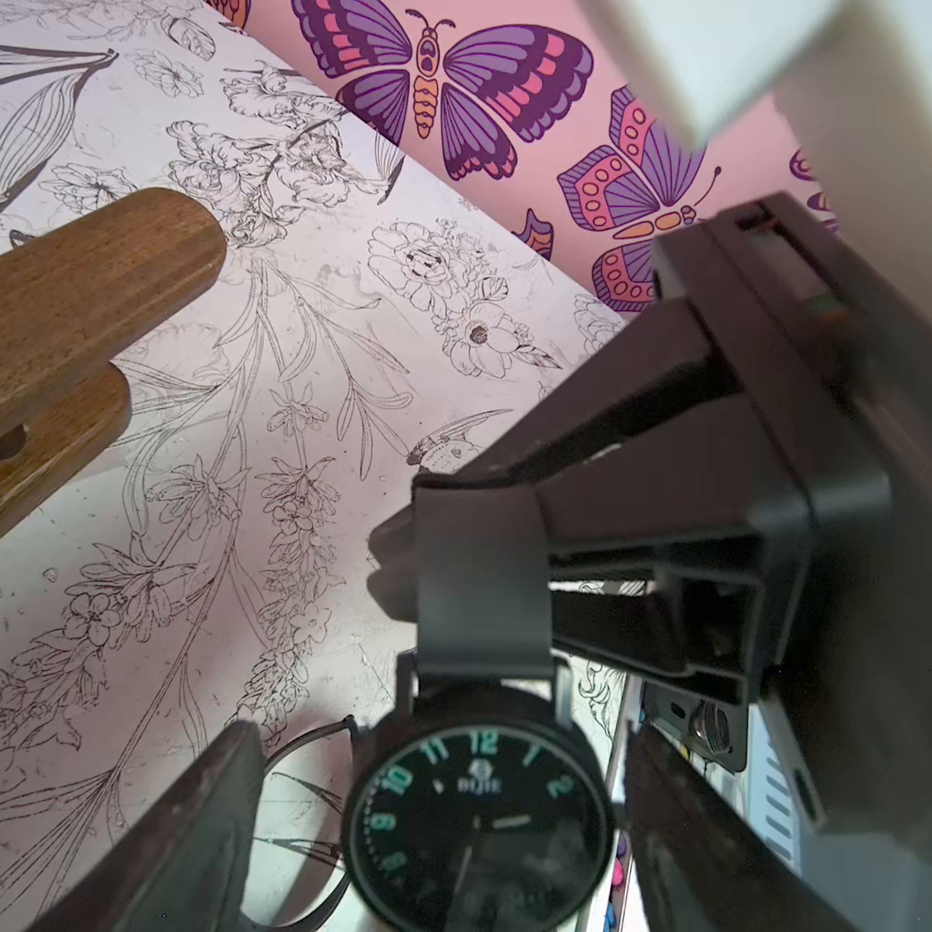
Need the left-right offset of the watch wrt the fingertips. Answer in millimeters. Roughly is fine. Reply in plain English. 5 millimeters right, approximately.
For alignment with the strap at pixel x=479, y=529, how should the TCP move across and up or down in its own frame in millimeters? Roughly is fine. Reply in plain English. 5 millimeters right and 38 millimeters up should do it.
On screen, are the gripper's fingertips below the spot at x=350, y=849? No.
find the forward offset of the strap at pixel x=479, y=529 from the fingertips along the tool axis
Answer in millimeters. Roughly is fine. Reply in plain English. Looks like 11 millimeters.
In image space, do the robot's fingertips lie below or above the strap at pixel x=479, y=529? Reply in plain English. In the 2D image, the robot's fingertips are below the strap at pixel x=479, y=529.
